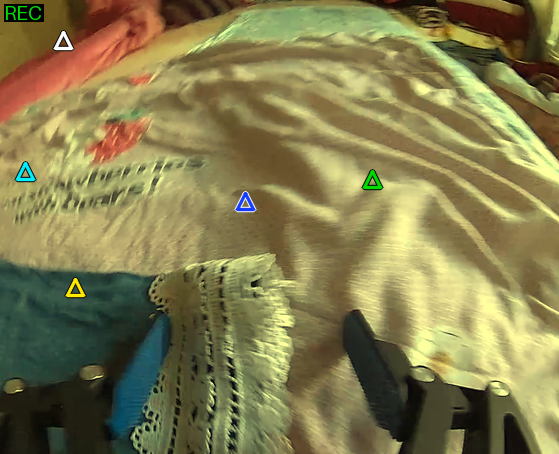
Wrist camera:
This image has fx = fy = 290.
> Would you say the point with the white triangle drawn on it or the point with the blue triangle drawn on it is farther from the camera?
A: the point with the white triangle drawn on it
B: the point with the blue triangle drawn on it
A
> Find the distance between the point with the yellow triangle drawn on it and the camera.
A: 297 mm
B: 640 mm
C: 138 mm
C
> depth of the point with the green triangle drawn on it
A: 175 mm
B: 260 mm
A
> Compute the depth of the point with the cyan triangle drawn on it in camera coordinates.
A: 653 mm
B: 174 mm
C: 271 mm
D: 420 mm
C
